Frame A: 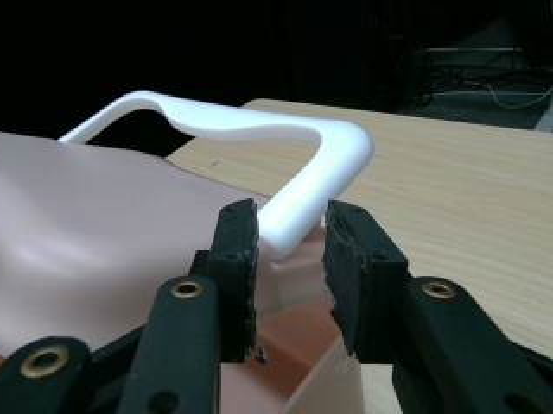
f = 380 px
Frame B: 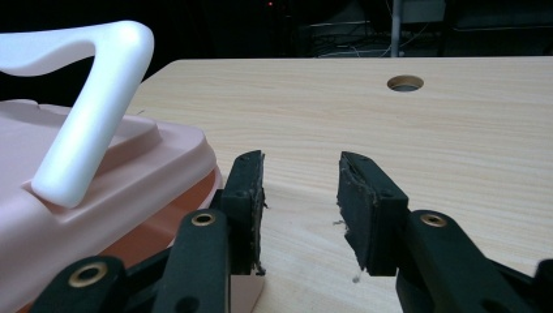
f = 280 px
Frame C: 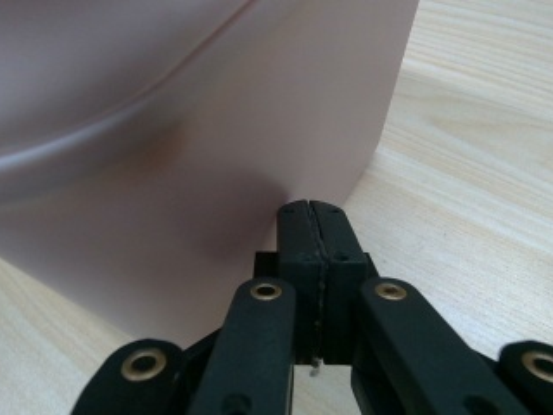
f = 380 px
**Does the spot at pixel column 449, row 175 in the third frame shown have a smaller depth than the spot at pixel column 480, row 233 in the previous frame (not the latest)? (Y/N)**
Y

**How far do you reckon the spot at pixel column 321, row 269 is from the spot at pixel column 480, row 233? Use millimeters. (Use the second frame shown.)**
132 millimetres

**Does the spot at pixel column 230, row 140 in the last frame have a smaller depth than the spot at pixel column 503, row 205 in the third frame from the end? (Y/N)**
Y

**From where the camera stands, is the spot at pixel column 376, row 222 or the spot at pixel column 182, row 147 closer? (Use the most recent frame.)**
the spot at pixel column 182, row 147

